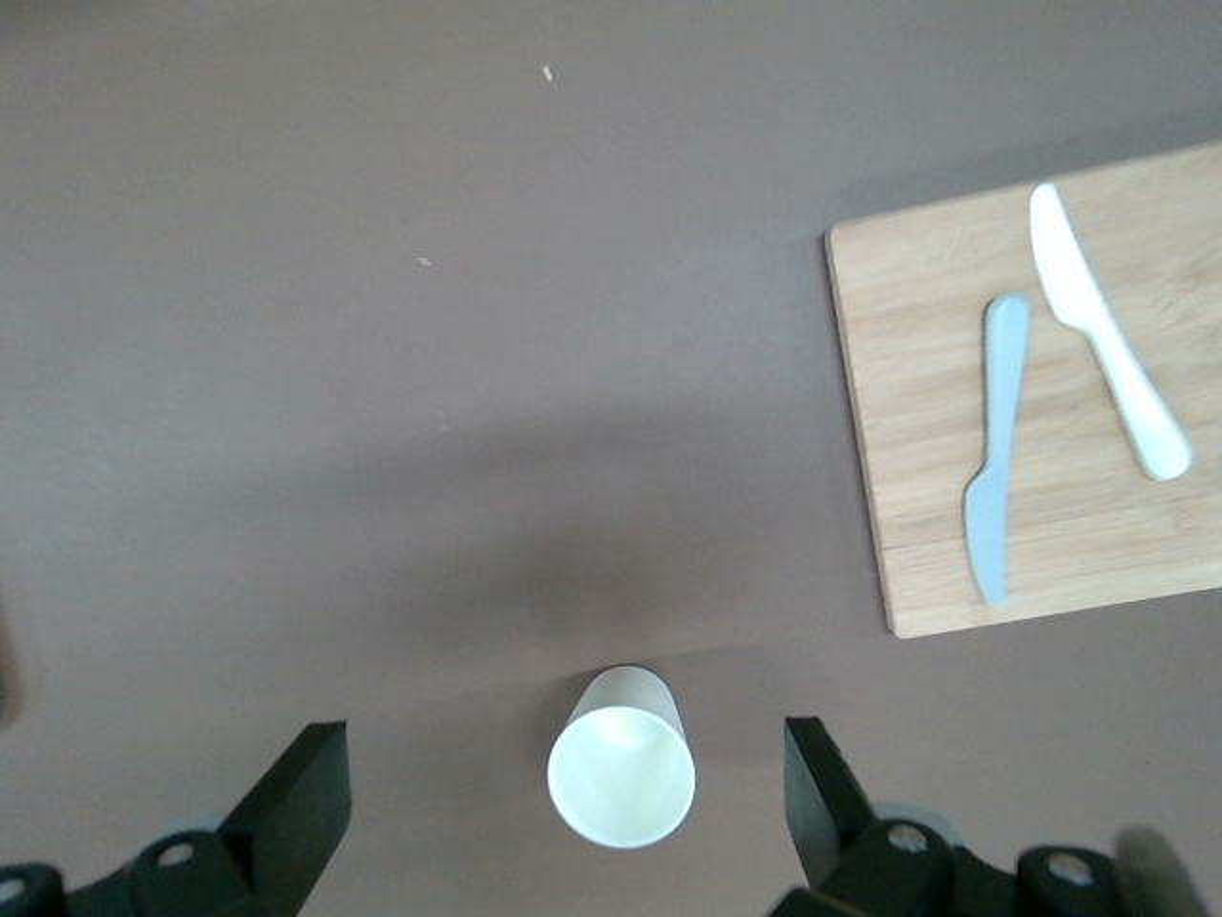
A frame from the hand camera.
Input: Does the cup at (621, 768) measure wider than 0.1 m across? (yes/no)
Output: no
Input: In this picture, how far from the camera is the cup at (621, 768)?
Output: Roughly 43.3 cm.
